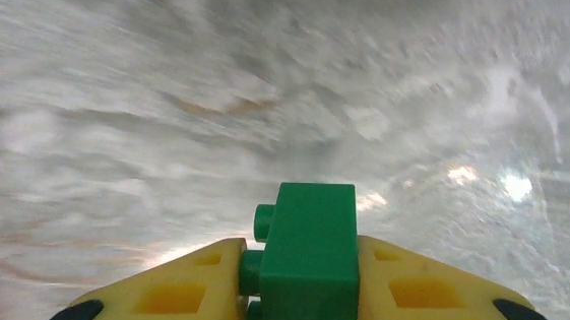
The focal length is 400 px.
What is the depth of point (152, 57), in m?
0.14
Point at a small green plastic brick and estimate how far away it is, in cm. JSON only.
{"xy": [308, 228], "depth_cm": 8.5}
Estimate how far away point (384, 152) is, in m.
0.14
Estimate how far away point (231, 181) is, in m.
0.15
